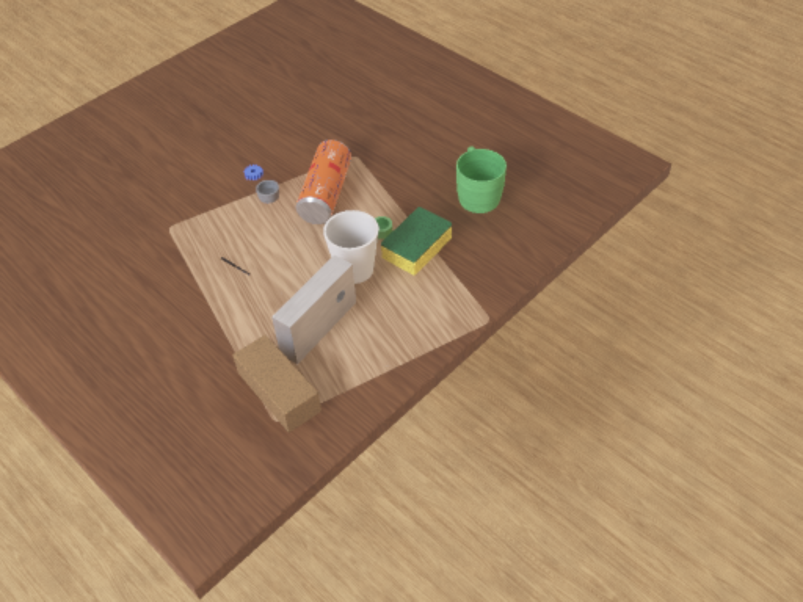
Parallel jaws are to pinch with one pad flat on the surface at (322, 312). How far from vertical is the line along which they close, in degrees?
roughly 90°
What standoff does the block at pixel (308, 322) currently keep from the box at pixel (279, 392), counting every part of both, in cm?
roughly 1 cm
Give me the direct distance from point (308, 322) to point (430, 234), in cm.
roughly 23 cm
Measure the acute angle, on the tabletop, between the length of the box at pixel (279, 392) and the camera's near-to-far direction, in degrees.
roughly 37°
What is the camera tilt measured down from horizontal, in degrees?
roughly 50°
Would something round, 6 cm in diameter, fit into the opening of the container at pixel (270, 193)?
nope
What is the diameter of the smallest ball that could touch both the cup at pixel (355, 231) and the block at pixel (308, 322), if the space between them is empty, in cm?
roughly 1 cm
